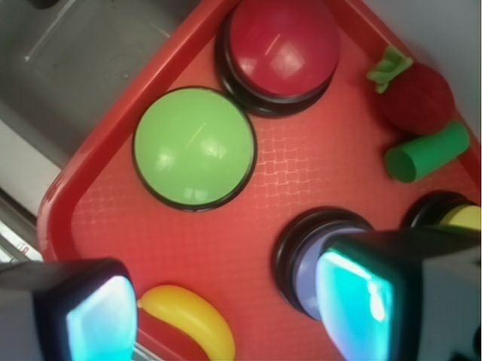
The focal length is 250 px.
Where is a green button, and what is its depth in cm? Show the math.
Pixel: (194, 142)
Edges: (148, 108), (240, 190)
Size in pixels = √((240 - 148)² + (190 - 108)²) = 123 px
Real size ≈ 7.4 cm
Depth = focal length × real size / size in pixels = 250 × 7.4 / 123 = 15.0 cm
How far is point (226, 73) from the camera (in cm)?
15.8
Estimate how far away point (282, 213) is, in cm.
18.7
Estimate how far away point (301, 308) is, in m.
0.171
